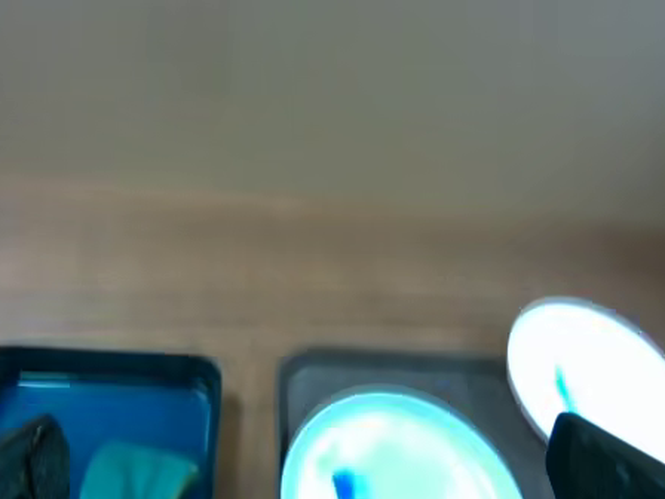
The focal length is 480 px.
Input: Say whether the arm needs to shift left or right to align with the tray at pixel (140,398). Answer in a sentence.
Output: To bring the tool in line with the tray at pixel (140,398), nudge it left.
Input: Would the tray at pixel (140,398) remain out ahead of the end effector after it moves 100 millimeters forward?
Output: yes
Input: In the image from the wrist camera, what shift lines the gripper up on the green sponge? Answer in a sentence.
Output: The lateral and vertical move bringing the gripper in line with the green sponge is 114 millimeters to the left and 196 millimeters down.
Input: How far away does the green sponge sit from the point where this was shot? Answer in a sentence.
Output: The photo places the green sponge at a depth of 320 millimeters.
